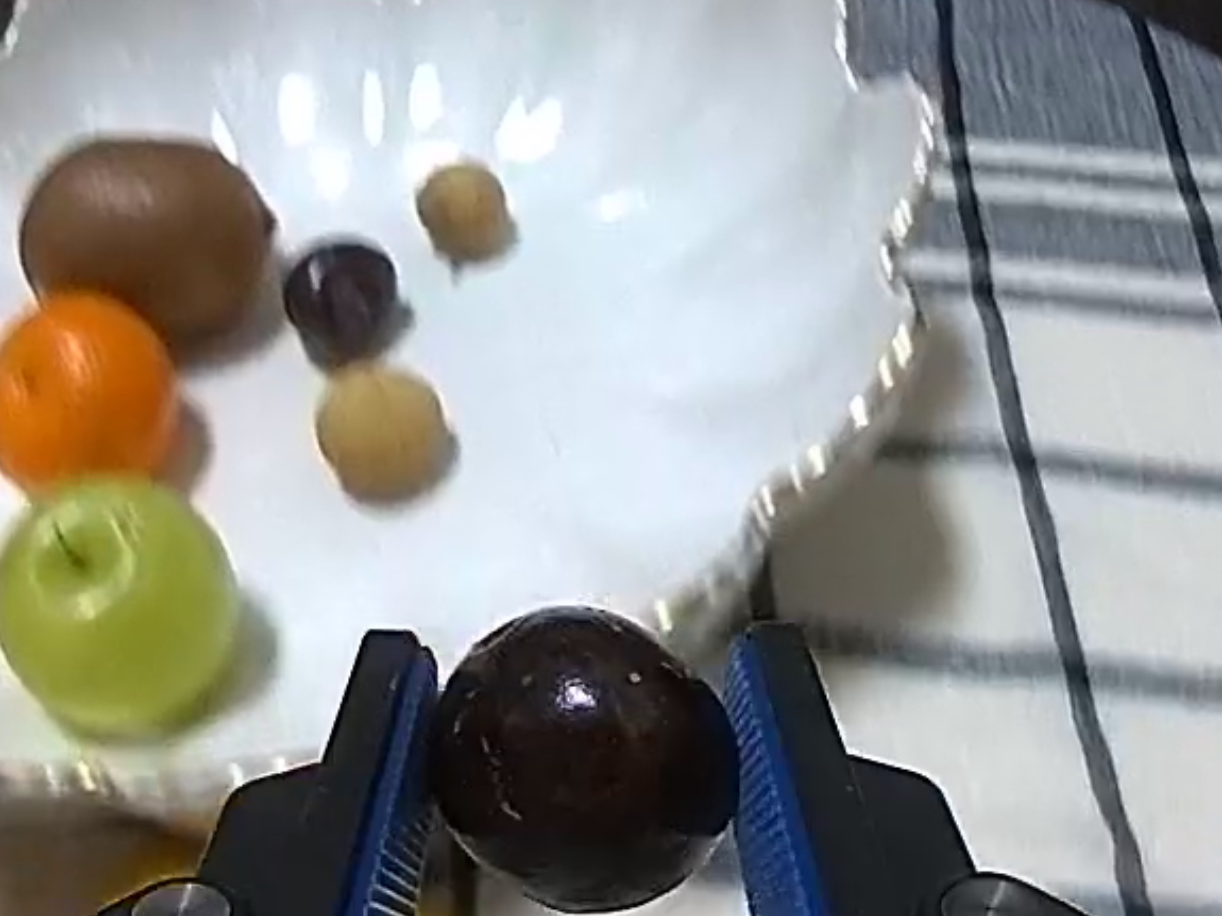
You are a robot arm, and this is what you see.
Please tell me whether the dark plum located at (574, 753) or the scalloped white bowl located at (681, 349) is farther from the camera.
The scalloped white bowl.

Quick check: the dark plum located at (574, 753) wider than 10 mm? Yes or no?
Yes.

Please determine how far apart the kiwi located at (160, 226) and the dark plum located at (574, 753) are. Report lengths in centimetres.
Approximately 22.0 cm.

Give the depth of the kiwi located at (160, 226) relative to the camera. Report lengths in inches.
Approximately 11.6 in.

